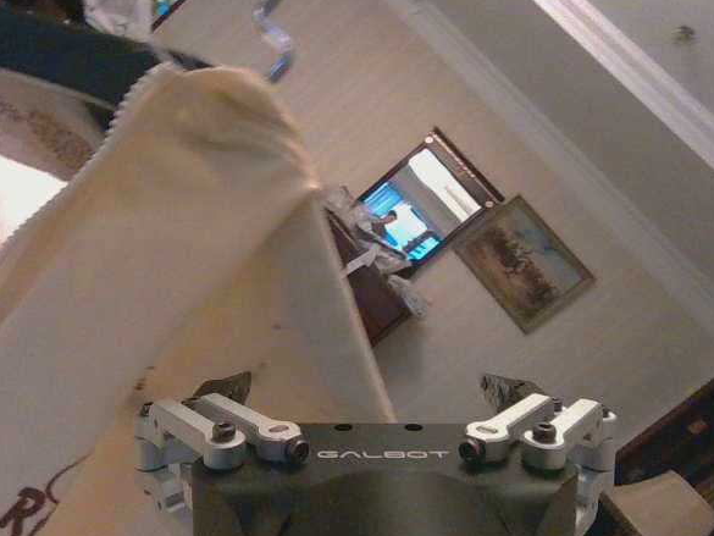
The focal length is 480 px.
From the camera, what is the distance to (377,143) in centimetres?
373.4

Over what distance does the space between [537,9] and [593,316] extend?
2.034 meters

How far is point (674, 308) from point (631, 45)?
1812 mm

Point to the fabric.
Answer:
(167, 270)

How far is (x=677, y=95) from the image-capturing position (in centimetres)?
244.0

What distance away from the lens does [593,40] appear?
2586mm

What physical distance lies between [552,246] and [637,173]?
705mm

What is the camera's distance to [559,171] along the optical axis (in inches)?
138.27

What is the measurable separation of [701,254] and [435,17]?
8.386 feet

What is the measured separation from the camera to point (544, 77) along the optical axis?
3.148m

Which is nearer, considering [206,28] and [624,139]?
[624,139]

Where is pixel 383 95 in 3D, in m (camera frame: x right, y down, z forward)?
(0.208, -1.351, 3.761)

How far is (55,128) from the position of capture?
2728mm

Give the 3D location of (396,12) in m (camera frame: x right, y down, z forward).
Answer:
(0.309, -2.035, 3.813)

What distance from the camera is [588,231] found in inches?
135.58

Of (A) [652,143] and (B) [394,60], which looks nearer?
(A) [652,143]

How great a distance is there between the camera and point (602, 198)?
11.315ft
